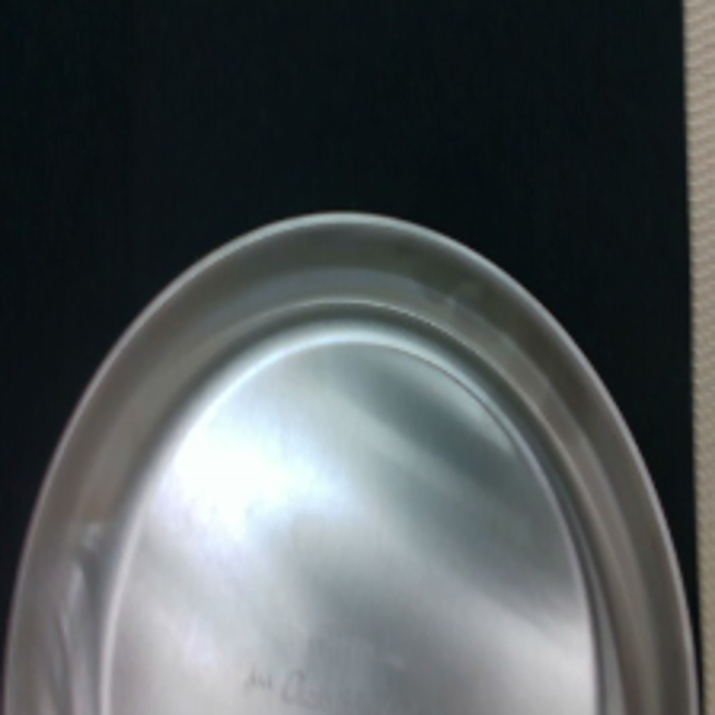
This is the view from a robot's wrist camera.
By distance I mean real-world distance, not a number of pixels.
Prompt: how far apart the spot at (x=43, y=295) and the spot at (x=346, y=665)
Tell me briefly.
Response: About 4 inches.

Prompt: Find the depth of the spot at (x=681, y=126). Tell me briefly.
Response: 8 inches from the camera.

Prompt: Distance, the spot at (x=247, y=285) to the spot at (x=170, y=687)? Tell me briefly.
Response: About 3 inches apart.

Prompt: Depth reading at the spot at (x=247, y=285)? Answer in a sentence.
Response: The spot at (x=247, y=285) sits about 8 inches away.

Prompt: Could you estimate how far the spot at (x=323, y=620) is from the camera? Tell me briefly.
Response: Around 8 inches.

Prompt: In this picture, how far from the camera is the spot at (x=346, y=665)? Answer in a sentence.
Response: I'd estimate 8 inches.

